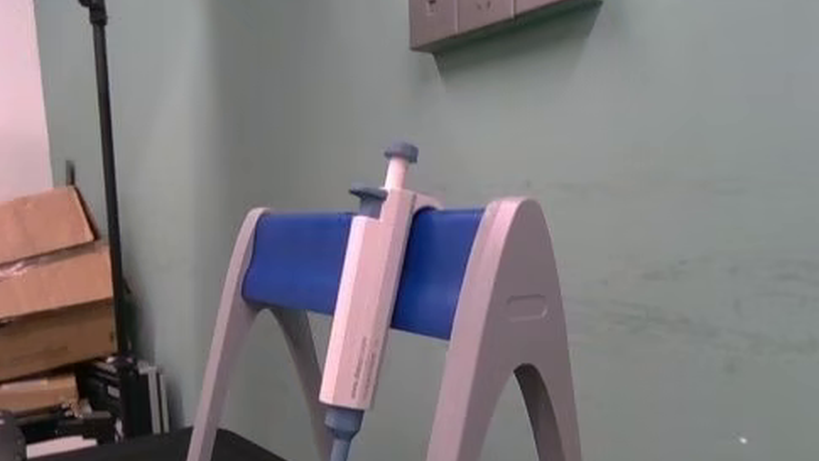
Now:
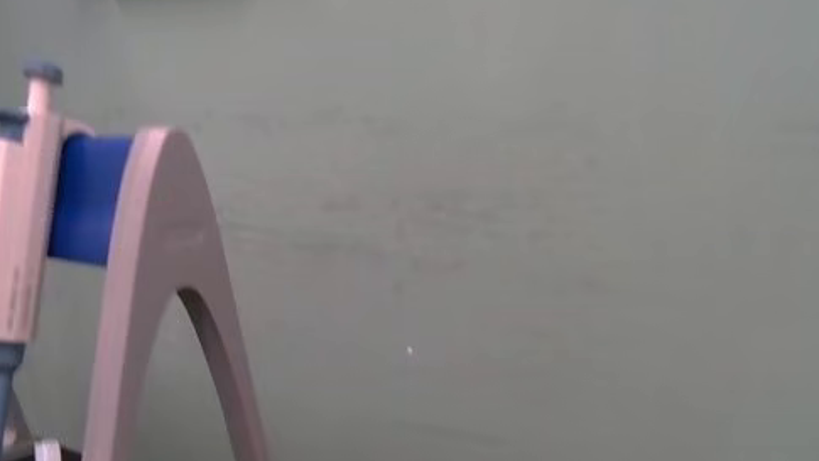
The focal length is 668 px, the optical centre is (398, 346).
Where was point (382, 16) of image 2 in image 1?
[727, 67]
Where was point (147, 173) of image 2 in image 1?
[497, 244]
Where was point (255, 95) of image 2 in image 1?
[577, 162]
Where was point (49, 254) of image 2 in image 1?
[392, 324]
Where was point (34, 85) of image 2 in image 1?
[393, 164]
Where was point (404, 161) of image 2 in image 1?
[748, 223]
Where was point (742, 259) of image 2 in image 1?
out of view
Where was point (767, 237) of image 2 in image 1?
out of view
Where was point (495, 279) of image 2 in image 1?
out of view
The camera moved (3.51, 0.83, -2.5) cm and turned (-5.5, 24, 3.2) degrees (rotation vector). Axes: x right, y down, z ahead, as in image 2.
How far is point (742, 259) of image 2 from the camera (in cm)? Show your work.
Match in image 1: out of view, so can't triangulate
Depth by eye ≈ 57.0 cm
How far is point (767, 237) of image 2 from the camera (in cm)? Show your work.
Match in image 1: out of view, so can't triangulate
Depth by eye ≈ 55.7 cm
